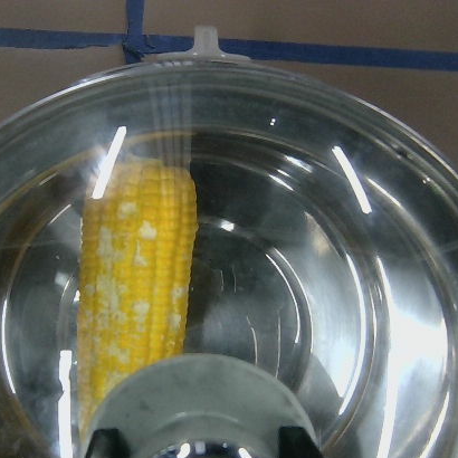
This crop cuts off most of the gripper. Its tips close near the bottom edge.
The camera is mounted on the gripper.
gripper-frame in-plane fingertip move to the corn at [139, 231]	0.8 inches to the left, then 2.6 inches up
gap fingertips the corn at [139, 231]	3.6 inches
